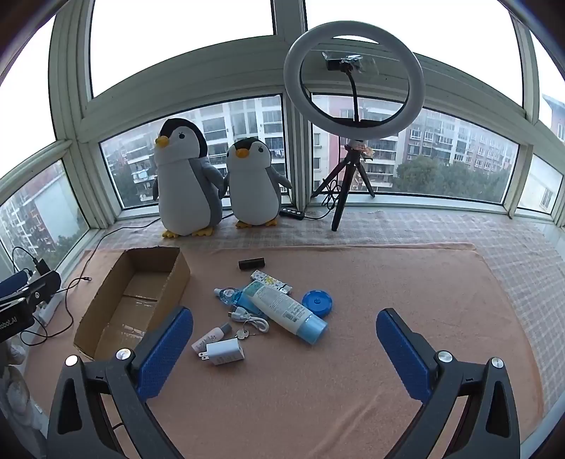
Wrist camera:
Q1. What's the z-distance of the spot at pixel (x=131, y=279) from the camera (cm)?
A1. 40.9 centimeters

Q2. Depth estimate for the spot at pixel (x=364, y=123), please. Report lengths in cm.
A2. 37.0 centimeters

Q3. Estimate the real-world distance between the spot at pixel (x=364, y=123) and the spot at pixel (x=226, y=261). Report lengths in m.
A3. 0.408 meters

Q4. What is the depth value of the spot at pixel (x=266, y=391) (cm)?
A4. 24.7 centimeters

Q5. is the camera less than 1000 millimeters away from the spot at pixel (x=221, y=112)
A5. yes

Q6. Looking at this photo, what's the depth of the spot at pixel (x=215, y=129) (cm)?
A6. 50.5 centimeters

